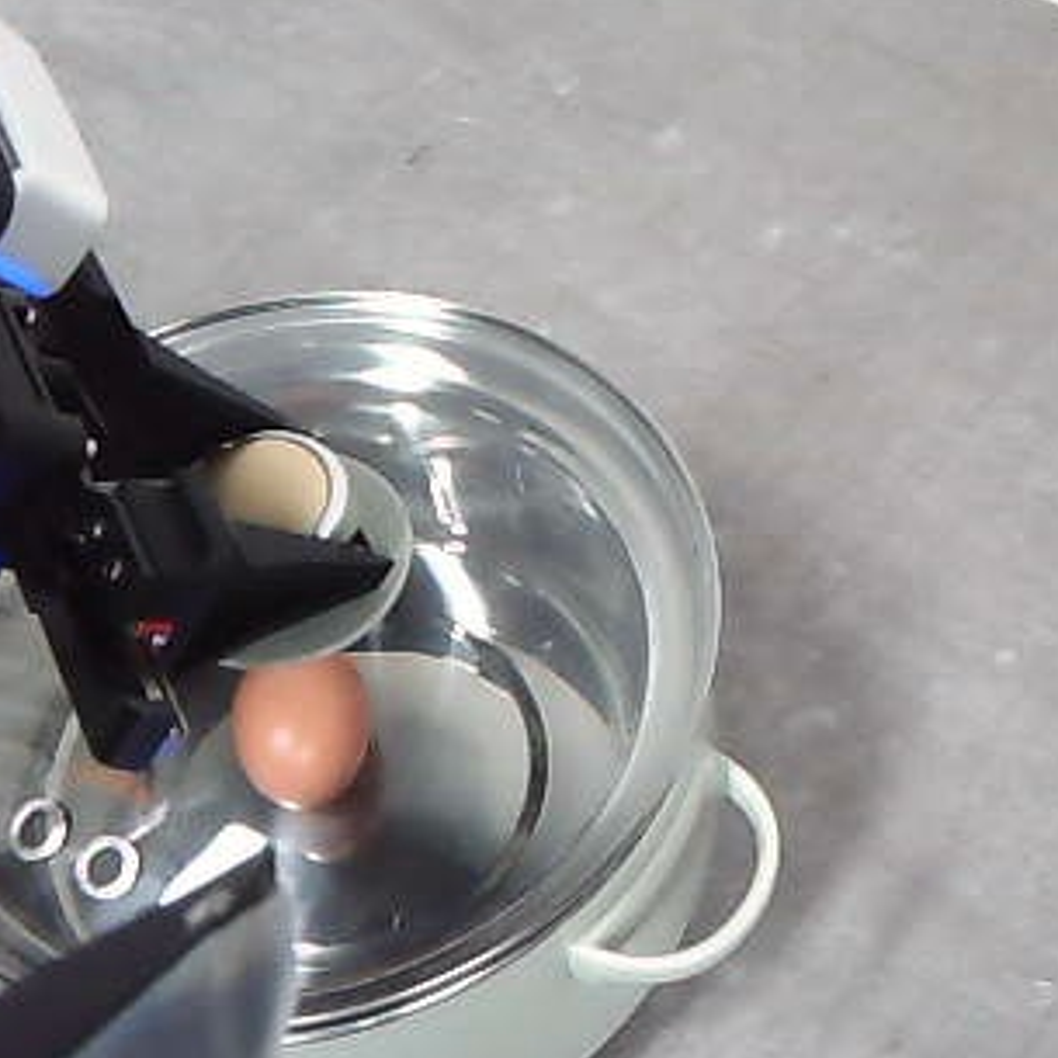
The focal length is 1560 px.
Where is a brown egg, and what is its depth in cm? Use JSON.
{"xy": [300, 726], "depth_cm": 47.9}
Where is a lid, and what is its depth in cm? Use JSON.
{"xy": [539, 657], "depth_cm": 55.3}
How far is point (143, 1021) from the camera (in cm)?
8.4
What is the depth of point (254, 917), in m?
0.101
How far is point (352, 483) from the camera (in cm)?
42.1
